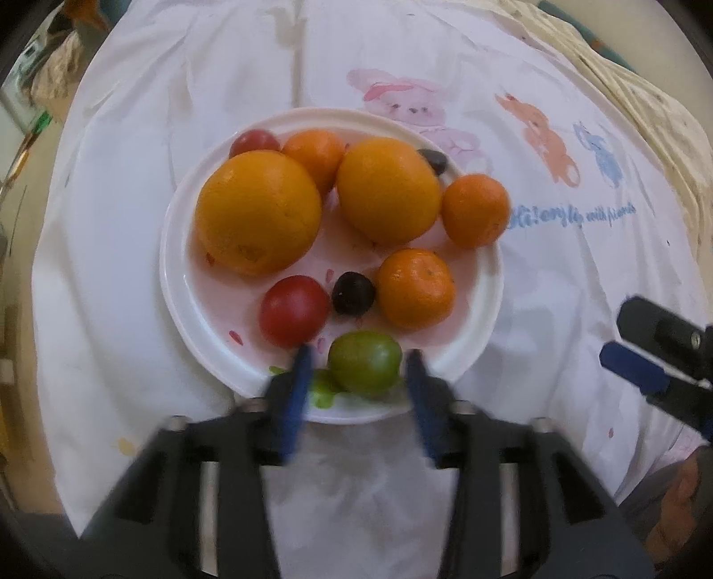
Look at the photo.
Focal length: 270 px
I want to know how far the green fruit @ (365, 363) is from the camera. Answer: 10.7 centimeters from the camera.
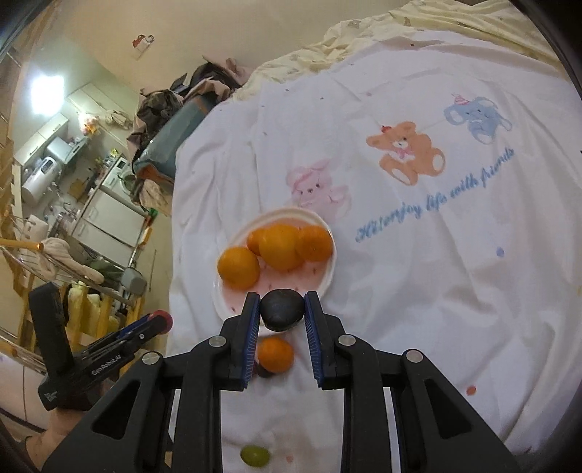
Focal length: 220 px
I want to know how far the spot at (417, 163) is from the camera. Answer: 26.1 centimeters from the camera.
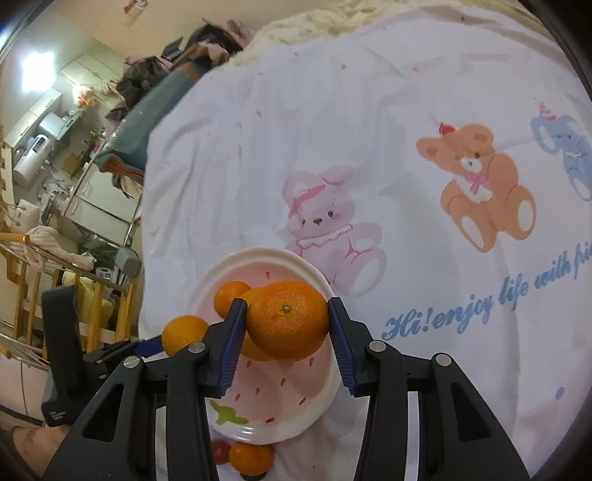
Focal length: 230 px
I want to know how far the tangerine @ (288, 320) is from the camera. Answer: 10.4 centimeters from the camera.
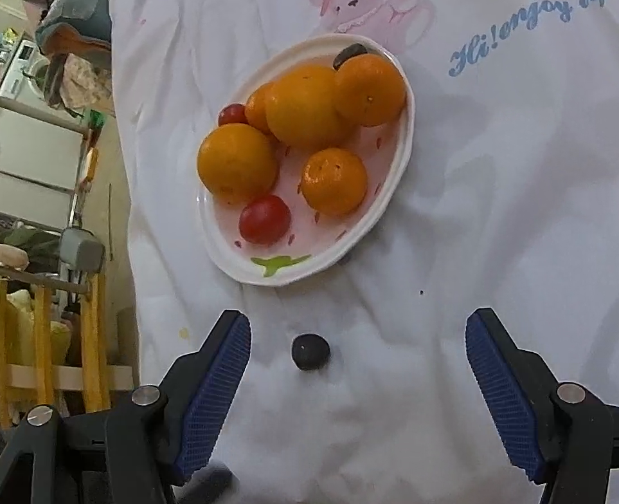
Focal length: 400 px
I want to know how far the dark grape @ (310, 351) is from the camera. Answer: 24.2 centimeters from the camera.
